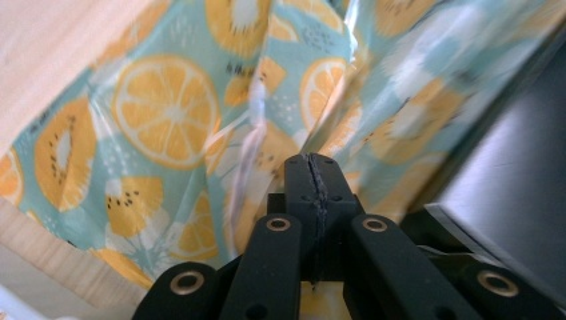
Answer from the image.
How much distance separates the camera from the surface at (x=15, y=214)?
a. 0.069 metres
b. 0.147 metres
b
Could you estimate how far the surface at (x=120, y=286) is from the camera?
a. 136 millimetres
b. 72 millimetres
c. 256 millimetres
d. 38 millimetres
a
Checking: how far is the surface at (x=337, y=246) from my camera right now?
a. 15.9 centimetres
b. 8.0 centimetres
b
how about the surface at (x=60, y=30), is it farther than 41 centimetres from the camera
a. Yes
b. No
b
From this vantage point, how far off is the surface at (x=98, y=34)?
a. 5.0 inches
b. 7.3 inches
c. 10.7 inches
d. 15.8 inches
b
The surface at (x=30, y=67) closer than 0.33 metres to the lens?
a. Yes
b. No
a
